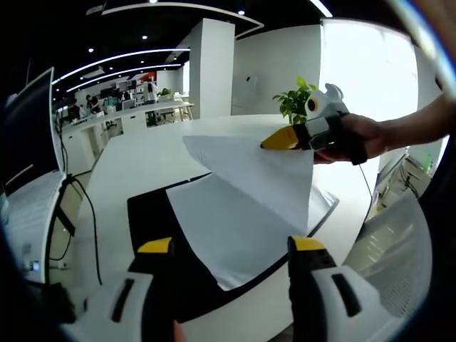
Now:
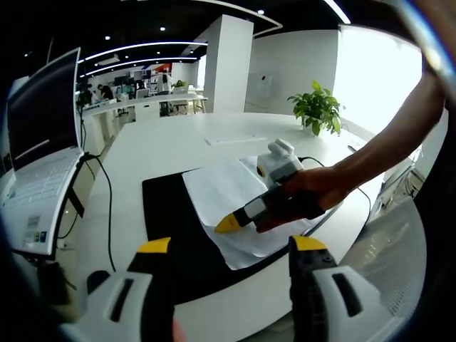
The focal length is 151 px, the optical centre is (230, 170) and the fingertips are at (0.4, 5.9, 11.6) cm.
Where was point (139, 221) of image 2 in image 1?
[126, 242]
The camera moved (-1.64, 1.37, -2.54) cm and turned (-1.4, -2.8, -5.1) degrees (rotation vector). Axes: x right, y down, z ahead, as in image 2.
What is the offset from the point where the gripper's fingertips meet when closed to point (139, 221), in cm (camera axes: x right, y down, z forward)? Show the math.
In image 1: (126, 242)
Lens distortion: too large to triangulate
Depth by eye ≈ 25.4 cm
Right of the camera ≈ -18.7 cm
Down from the camera ≈ 10.5 cm
Offset = (right, down, depth) - fingertips = (-18.7, 10.5, 25.4) - (0.4, 5.9, 11.6) = (-19.1, 4.6, 13.8) cm
Would the fingertips close on that exact spot? no
